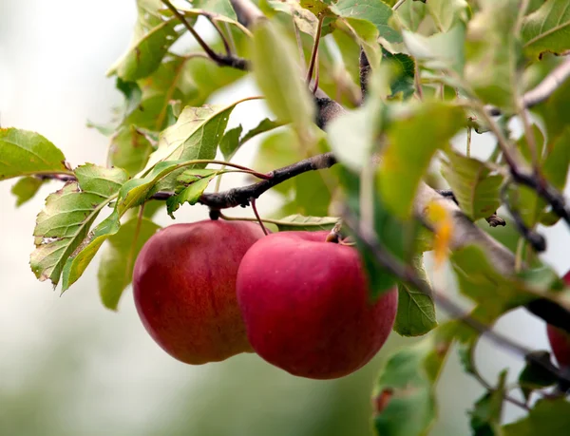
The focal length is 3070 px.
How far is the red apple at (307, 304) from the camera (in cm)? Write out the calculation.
Edges: (238, 302), (397, 302)
Actual size ≈ 7.3 cm
Apparent size = 397 − 238 = 159 px
Distance = focal length × actual size ÷ apparent size = 3070 × 7.3 ÷ 159 = 140.9 cm
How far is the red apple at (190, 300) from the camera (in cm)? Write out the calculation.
Edges: (199, 221), (199, 364)
Actual size ≈ 6.9 cm
Apparent size = 364 − 221 = 143 px
Distance = focal length × actual size ÷ apparent size = 3070 × 6.9 ÷ 143 = 148.1 cm
